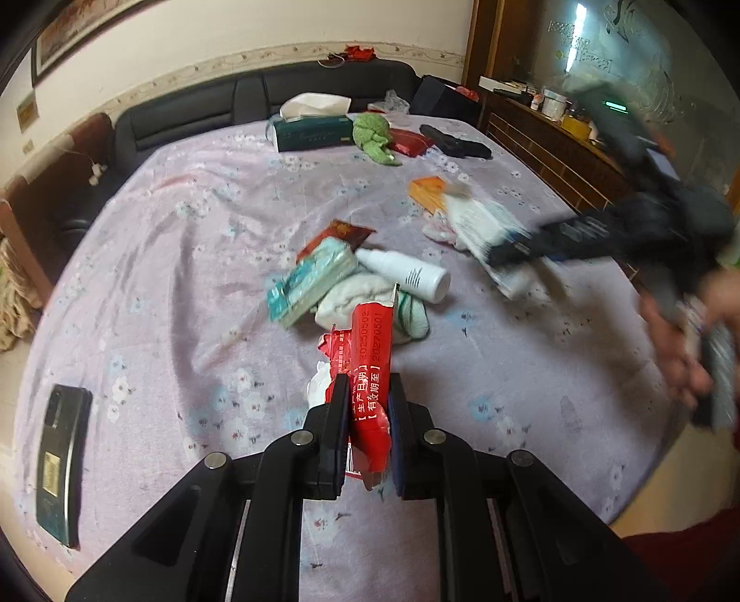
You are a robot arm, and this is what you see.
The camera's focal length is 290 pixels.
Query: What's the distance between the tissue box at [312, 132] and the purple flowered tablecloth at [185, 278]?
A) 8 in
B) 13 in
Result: B)
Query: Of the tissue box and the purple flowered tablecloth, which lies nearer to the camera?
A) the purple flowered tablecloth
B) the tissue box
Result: A)
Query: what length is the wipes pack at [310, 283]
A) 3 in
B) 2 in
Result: A)
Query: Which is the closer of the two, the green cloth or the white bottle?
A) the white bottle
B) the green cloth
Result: A)
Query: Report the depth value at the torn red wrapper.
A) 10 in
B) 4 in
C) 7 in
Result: B)
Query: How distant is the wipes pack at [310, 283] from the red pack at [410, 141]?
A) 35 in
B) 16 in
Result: B)
